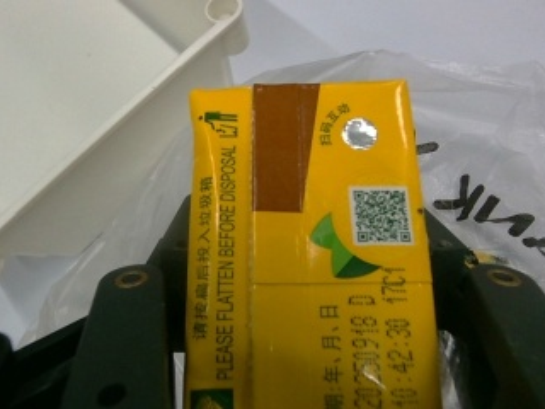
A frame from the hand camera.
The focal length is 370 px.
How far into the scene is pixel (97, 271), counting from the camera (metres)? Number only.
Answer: 0.173
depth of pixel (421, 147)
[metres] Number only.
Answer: 0.214
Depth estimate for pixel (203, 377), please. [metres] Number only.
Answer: 0.068
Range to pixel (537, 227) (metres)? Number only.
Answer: 0.181
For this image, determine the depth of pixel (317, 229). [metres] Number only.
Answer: 0.072
